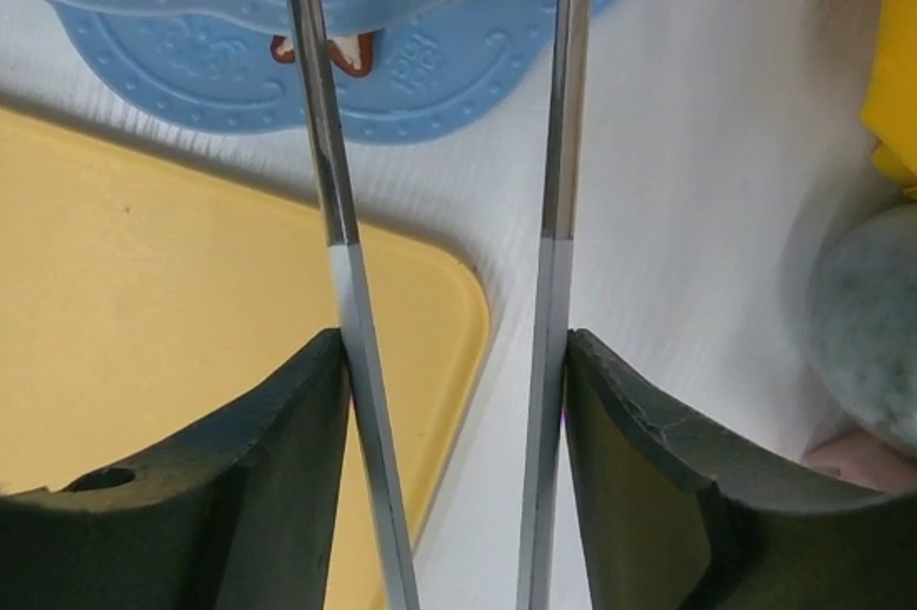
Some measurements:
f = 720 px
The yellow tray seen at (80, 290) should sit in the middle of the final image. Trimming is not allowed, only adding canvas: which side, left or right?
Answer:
left
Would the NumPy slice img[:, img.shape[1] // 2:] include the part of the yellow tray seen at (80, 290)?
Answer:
no
